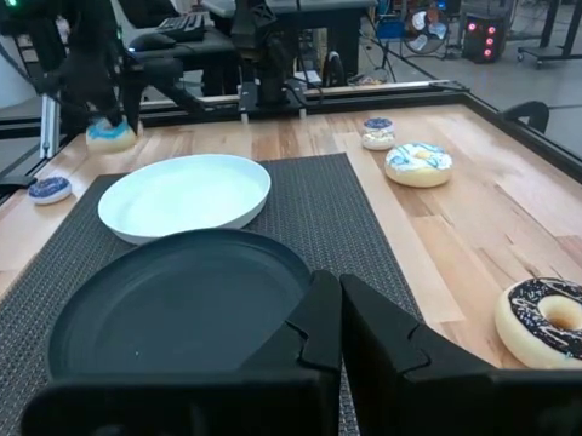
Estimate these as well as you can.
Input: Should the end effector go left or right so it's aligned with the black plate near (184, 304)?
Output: Left
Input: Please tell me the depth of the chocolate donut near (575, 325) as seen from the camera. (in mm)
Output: 264 mm
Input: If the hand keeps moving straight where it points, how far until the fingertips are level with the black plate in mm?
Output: 182 mm
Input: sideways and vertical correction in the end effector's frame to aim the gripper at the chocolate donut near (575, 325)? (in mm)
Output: 174 mm to the right / 103 mm down
